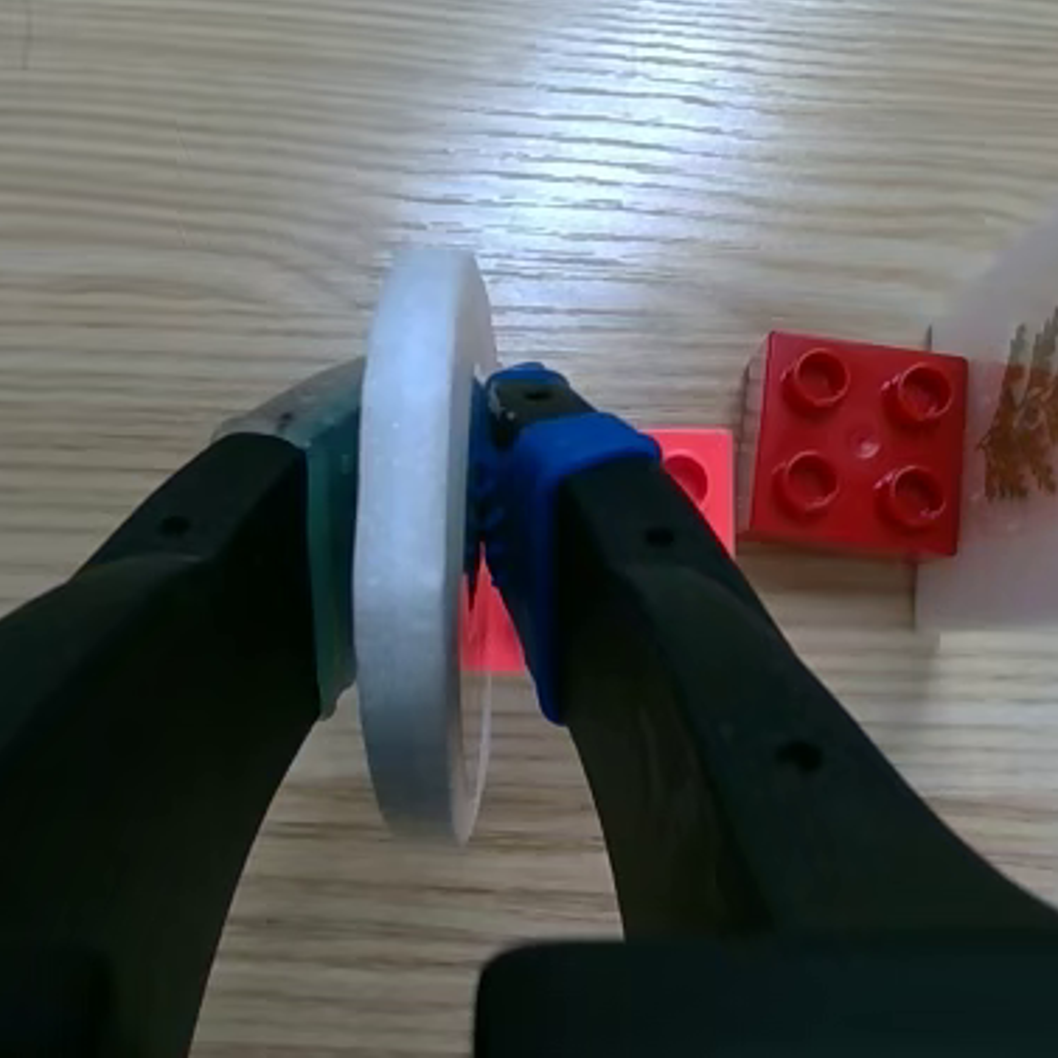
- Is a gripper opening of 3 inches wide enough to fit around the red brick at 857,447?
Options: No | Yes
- Yes
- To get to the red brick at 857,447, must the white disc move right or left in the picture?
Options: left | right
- right
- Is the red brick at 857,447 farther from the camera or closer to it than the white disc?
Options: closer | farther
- farther
